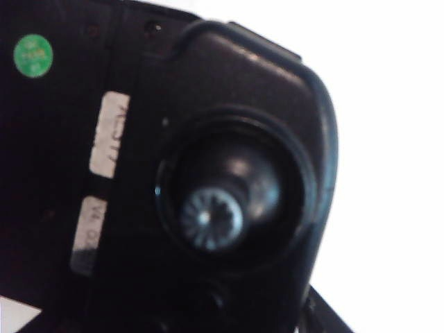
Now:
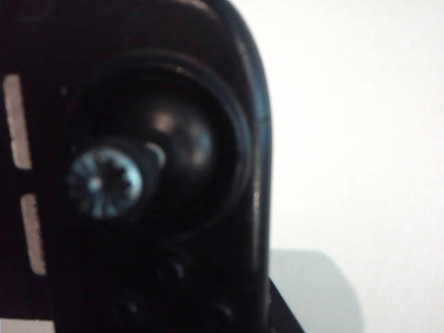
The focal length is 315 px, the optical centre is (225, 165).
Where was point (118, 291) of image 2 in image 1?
on the gripper
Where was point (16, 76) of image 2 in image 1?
moved
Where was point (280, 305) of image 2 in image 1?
on the gripper
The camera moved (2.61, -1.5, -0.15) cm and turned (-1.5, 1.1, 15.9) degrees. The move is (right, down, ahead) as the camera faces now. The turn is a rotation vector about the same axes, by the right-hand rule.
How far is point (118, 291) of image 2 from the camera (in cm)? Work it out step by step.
Match in image 1: it moves with the camera, so can't triangulate
Depth by eye ≈ 6.1 cm
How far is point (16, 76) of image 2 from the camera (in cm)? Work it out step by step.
Match in image 1: it moved, so can't triangulate
Depth by eye ≈ 6.2 cm
